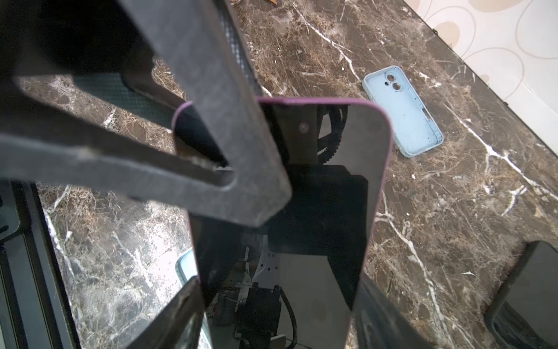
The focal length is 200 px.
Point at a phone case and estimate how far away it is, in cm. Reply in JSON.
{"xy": [388, 87], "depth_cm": 33.8}
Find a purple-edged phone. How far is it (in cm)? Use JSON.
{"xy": [258, 262], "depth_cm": 8.4}
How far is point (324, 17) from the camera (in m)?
0.381
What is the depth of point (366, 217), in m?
0.073
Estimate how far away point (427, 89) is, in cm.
34.7
